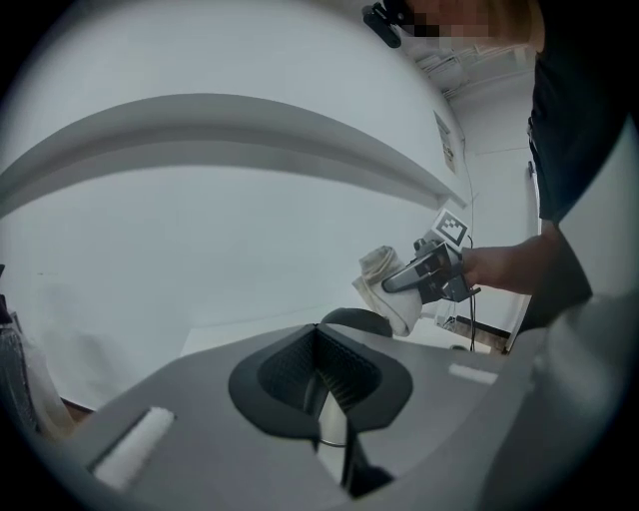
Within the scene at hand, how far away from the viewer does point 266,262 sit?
49.8 cm

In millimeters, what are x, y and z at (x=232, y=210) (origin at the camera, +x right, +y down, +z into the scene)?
(-271, -139, 424)

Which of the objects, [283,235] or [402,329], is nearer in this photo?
[402,329]

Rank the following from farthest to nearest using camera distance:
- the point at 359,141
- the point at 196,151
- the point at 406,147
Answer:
the point at 406,147
the point at 359,141
the point at 196,151

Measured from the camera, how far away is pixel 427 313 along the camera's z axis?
3.798 feet

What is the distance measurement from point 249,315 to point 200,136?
0.636 meters

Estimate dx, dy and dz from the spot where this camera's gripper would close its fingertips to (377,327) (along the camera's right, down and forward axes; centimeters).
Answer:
(5.7, 2.8, 4.2)

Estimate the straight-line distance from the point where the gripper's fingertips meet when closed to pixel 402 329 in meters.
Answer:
0.194

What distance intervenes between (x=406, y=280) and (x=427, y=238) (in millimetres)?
104

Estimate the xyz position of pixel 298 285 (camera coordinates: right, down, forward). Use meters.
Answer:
(-0.080, 0.120, 0.566)

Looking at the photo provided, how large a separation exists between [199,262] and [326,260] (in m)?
0.457

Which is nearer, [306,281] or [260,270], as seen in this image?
[260,270]

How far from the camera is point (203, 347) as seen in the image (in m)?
0.336

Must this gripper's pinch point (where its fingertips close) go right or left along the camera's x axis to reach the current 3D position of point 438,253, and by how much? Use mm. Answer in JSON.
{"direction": "right", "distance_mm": 195}

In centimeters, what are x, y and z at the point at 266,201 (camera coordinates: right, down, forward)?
(-17.5, -17.7, 46.7)

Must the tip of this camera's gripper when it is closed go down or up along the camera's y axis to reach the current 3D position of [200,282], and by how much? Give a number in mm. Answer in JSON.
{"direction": "down", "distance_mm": 38}

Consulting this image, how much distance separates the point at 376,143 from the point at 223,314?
852mm

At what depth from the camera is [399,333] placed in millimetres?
228

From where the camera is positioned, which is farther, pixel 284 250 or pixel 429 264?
pixel 284 250

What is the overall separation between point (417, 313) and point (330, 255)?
0.413 m

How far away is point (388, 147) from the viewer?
503 millimetres

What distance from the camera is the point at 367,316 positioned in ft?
0.542

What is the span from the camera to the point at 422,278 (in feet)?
0.728

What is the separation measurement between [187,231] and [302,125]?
0.495 metres

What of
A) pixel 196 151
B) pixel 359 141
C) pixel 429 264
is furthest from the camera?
pixel 359 141

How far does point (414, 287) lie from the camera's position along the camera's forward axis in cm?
23.8

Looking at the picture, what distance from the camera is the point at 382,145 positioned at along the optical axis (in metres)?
0.495
